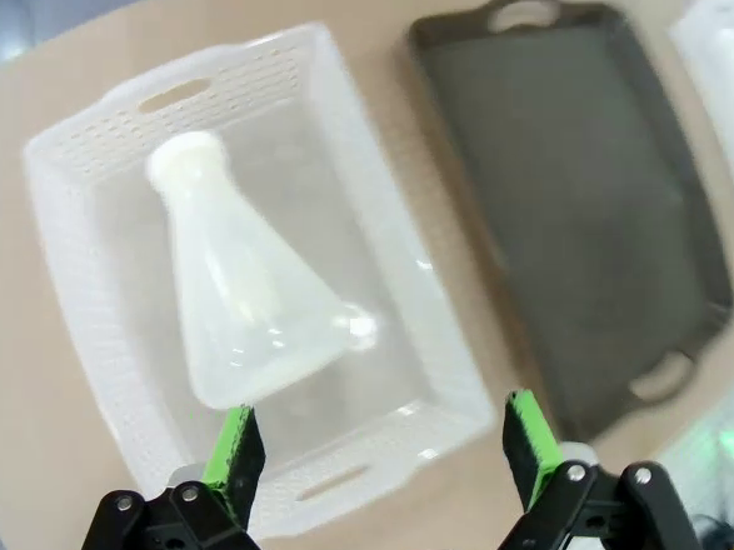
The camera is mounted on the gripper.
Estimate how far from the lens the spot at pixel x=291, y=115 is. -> roughly 33.5 cm
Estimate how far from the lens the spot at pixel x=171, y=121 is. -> roughly 28.8 cm
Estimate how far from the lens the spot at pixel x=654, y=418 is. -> roughly 38.2 cm
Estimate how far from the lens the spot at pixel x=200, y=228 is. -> roughly 25.5 cm
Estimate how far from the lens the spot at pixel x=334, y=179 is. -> roughly 33.4 cm
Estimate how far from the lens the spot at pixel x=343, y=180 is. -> roughly 33.0 cm
